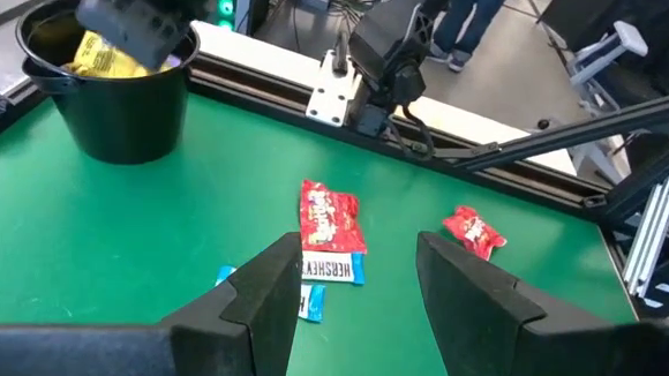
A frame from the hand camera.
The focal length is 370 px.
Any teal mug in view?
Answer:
No
Give the pixel coordinates of a white-and-blue bar.
Answer:
column 328, row 268
Quick one: depth of the spot at pixel column 203, row 173?
Answer:
It's about 15.8 inches away.
Estimate the distance from the camera to the spot at pixel column 639, row 113.
Answer:
It's 16.0 inches away.
Does the photo show a red packet?
Answer:
Yes
